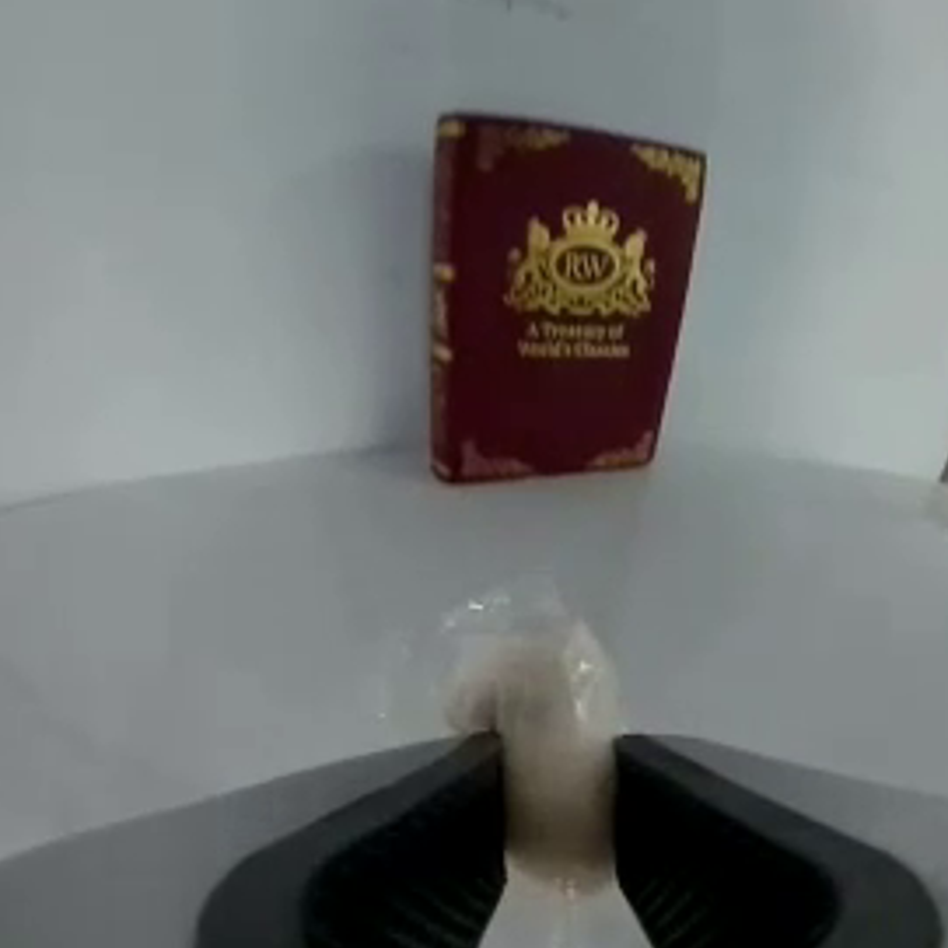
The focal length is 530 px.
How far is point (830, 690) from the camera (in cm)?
22.4
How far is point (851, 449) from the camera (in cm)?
68.5
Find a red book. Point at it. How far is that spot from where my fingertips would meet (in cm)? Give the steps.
Where the fingertips would meet: at (592, 728), depth: about 11.0 cm
Red book: at (564, 229), depth: about 28.5 cm
Ahead = object depth - fingertip depth = 28.5 - 11.0 = 17.5 cm
Right of the fingertips: about -0.3 cm
Down from the fingertips: about -20.0 cm
Distance = sqrt(ahead^2 + right^2 + down^2) = sqrt(17.5^2 + (-0.3)^2 + (-20.0)^2) = 26.6 cm
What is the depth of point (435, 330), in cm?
30.3
